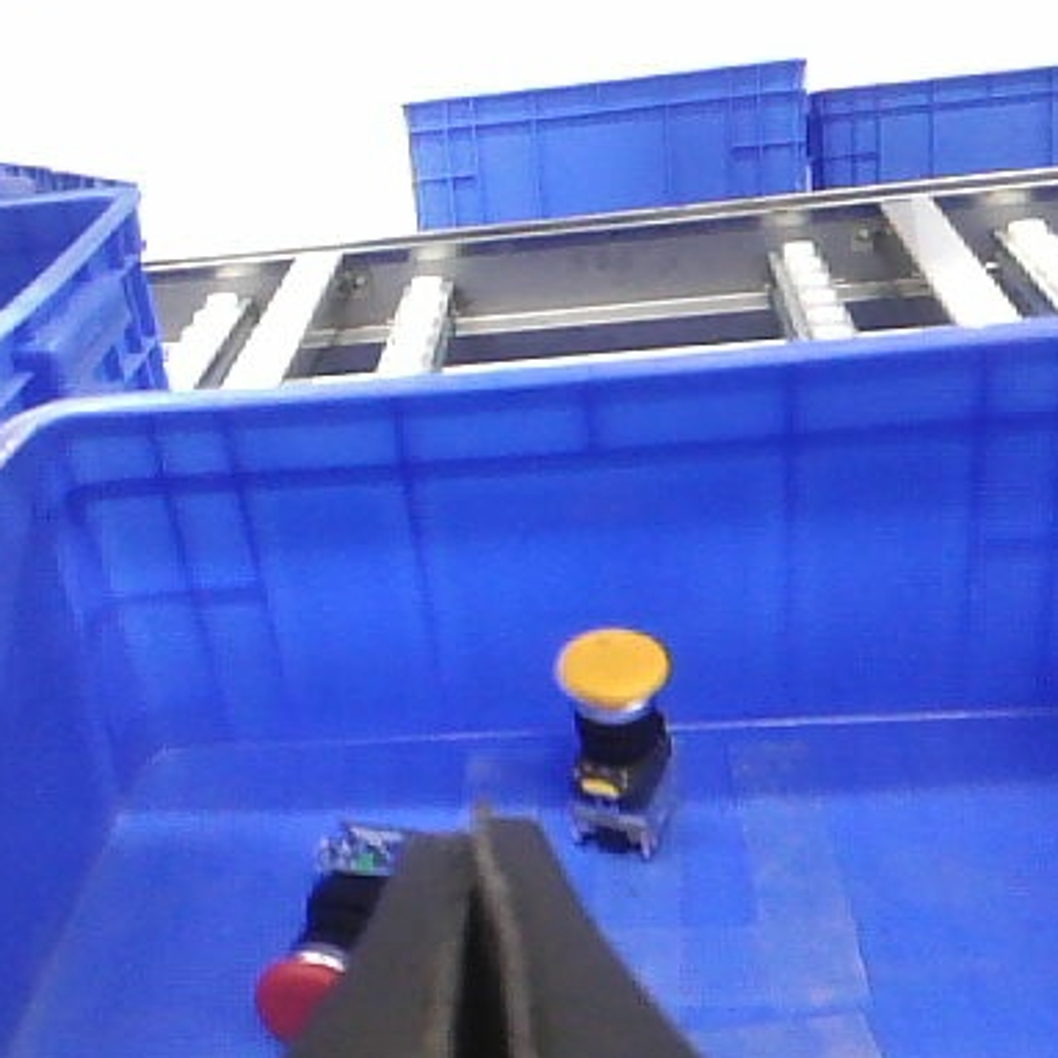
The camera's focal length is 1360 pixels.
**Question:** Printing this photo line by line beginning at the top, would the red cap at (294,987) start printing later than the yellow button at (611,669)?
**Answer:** yes

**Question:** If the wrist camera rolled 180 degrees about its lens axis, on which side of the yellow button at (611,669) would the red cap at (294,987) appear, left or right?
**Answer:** right

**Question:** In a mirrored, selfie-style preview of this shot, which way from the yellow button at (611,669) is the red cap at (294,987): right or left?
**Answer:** right

